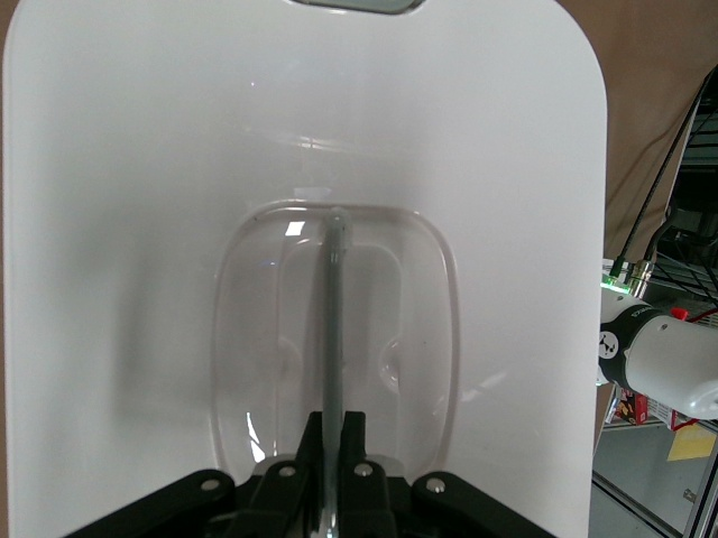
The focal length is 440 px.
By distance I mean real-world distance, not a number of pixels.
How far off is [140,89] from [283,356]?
137mm

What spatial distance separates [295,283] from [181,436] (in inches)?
3.57

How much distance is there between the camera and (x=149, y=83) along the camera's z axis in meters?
0.19

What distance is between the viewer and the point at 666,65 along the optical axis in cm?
67.8

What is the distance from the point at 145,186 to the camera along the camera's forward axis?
0.20m

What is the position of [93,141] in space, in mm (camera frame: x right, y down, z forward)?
(-117, -57, 187)

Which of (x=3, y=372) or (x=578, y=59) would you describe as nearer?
(x=3, y=372)

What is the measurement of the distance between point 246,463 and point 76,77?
188mm

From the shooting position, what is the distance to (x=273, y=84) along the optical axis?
20.2 cm

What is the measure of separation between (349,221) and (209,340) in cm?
8.9

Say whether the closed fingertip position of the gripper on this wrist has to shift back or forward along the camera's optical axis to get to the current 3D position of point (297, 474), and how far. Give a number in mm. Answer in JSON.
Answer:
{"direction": "back", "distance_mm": 49}

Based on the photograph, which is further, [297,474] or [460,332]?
[460,332]

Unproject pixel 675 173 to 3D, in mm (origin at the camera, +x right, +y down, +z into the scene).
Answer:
(536, -173, 737)

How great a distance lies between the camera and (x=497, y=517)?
97 millimetres

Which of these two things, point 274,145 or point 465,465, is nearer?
point 274,145

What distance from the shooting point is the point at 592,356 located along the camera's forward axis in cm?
22.8

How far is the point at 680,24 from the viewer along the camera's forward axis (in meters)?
0.67

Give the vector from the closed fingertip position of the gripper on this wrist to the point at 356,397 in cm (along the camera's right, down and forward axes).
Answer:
(0.7, 0.0, 5.5)

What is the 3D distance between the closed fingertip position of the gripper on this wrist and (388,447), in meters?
0.07

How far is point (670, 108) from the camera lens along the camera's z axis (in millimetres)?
703

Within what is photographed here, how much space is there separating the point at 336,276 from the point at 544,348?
0.12 meters

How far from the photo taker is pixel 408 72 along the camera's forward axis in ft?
0.69

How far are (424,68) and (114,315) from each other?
188 millimetres

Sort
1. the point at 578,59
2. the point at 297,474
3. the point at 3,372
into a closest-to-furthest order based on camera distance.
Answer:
the point at 297,474 → the point at 3,372 → the point at 578,59

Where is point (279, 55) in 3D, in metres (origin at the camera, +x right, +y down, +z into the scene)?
(-0.038, -0.101, 0.199)

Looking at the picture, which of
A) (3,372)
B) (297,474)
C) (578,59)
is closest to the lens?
(297,474)

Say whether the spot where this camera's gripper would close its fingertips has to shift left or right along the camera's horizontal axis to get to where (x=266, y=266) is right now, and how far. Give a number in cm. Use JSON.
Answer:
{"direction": "left", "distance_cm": 3.6}
